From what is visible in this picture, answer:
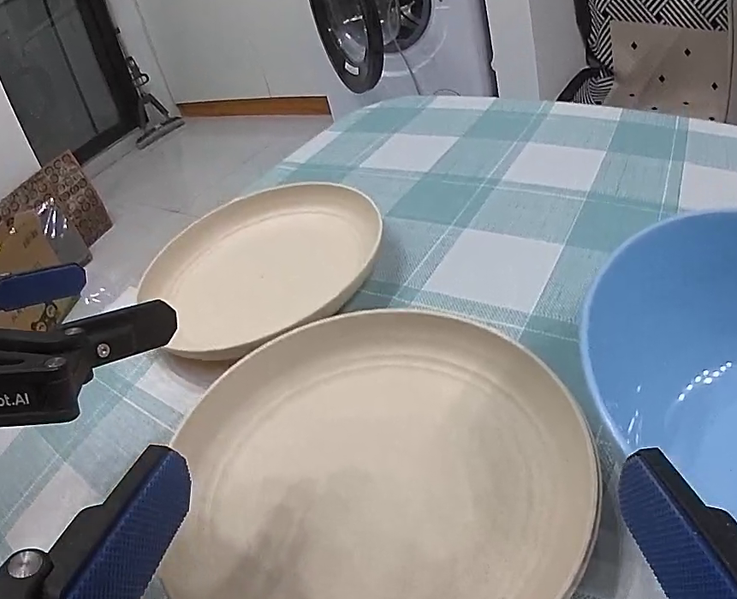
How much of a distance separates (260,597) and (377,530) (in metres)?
0.062

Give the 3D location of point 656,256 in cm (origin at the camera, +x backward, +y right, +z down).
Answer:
(-20.1, 12.3, -1.9)

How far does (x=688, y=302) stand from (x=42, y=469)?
0.402 metres

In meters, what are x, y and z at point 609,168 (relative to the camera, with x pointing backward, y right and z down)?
(-0.408, 0.206, -0.114)

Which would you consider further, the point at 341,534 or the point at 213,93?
the point at 213,93

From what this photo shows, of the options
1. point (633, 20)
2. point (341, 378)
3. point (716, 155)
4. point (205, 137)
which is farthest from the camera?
point (205, 137)

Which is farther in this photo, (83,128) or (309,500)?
(83,128)

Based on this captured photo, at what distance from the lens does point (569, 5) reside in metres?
1.396

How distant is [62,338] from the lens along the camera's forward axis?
0.161m

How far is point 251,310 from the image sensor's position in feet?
1.215

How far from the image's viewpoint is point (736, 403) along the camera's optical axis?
199 millimetres

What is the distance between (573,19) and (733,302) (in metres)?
1.599

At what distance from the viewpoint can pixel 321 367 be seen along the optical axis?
290 mm

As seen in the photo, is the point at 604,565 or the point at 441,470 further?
the point at 441,470

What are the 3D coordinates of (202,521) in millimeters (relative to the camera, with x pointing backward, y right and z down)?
(-234, -83, 108)

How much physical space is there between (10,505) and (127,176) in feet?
6.998

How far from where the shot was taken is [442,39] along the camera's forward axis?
1.351 metres

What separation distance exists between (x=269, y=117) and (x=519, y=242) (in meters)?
2.011

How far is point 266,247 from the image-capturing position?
0.426m

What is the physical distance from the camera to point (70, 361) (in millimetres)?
150

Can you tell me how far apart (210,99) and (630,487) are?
2584mm

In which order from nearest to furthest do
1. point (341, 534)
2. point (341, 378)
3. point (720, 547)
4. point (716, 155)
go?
1. point (720, 547)
2. point (341, 534)
3. point (341, 378)
4. point (716, 155)

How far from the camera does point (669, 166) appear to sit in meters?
0.389
